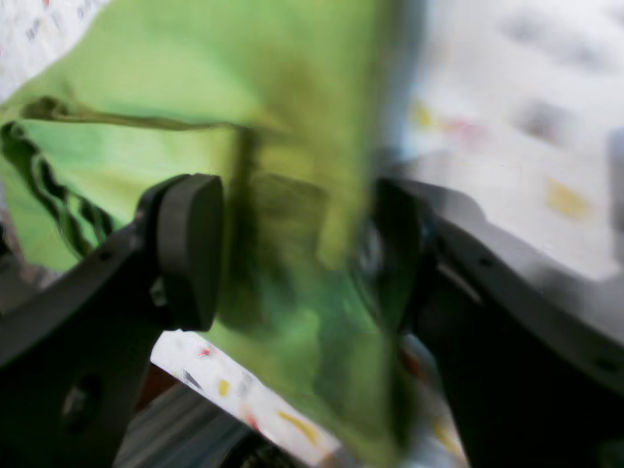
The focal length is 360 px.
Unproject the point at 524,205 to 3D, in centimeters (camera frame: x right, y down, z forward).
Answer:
(4.8, -0.6, 8.3)

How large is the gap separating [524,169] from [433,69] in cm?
3.1

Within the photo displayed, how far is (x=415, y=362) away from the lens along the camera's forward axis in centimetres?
11.2

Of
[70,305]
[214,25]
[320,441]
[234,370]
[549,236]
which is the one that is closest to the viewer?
[70,305]

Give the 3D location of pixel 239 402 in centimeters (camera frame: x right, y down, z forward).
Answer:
(-4.2, 9.7, 20.3)

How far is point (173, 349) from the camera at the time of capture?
9.52 inches

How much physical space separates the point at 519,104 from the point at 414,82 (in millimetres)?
24

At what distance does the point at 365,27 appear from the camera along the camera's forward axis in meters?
0.086

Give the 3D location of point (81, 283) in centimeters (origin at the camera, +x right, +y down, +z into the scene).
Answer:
(-4.6, 1.0, 6.8)

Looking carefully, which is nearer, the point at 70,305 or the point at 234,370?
the point at 70,305

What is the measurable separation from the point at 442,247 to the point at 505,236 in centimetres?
1.9

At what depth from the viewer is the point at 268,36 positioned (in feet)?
0.321

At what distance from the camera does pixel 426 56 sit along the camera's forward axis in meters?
0.084

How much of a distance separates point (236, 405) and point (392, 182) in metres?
0.173

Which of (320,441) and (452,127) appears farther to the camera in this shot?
(320,441)

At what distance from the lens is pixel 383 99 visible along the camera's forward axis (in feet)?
0.292

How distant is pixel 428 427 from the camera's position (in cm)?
12.4

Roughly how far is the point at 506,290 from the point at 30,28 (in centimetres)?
30.0

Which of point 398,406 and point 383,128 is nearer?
point 383,128

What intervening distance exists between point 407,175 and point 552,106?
0.032 meters

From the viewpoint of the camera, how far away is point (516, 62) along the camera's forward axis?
74 millimetres

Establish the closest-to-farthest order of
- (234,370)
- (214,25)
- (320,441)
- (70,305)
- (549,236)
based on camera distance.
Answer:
(70,305), (549,236), (214,25), (320,441), (234,370)

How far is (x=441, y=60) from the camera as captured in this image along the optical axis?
0.083 meters
